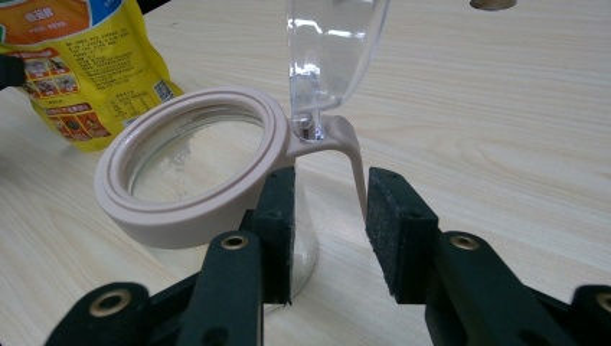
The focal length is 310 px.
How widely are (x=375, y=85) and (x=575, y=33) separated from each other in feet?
0.658

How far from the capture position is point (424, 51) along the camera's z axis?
1.053ft

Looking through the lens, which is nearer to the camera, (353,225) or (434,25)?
(353,225)

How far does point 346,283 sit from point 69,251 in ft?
0.640

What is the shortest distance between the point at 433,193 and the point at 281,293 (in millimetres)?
154

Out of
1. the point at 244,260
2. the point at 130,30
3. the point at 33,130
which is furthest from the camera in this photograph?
the point at 33,130

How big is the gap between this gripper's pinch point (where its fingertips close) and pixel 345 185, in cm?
10.9

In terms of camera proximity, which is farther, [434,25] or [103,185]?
[434,25]

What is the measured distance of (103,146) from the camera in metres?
0.294

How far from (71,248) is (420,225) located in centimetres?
24.6

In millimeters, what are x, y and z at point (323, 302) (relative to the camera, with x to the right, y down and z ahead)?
(10, 69, 168)

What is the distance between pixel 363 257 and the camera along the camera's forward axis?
0.181 meters

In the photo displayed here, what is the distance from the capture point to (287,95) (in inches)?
12.11

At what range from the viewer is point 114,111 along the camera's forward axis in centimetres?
27.4

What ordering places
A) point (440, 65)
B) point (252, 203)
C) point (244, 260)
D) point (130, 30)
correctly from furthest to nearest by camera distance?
point (440, 65) > point (130, 30) > point (252, 203) > point (244, 260)

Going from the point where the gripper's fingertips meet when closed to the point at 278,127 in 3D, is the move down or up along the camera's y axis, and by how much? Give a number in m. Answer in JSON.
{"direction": "up", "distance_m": 0.026}

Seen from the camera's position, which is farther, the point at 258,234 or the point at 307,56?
the point at 307,56

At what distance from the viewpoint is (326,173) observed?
23.0cm

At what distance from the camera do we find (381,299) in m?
0.164

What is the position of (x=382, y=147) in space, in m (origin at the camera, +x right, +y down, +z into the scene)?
(0.059, -0.020, 0.238)

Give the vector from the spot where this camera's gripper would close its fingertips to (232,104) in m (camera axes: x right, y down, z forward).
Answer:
(-0.042, -0.040, 0.033)

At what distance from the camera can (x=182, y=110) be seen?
15.0 cm

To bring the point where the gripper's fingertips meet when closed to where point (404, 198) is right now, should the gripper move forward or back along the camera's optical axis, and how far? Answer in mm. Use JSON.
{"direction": "back", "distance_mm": 29}

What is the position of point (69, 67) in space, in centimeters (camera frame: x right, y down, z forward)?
(-18.7, -8.5, 24.8)

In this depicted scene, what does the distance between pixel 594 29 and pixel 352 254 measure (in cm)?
33.2

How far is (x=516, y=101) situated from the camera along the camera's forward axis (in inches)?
9.79

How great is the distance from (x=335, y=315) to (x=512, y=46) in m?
0.305
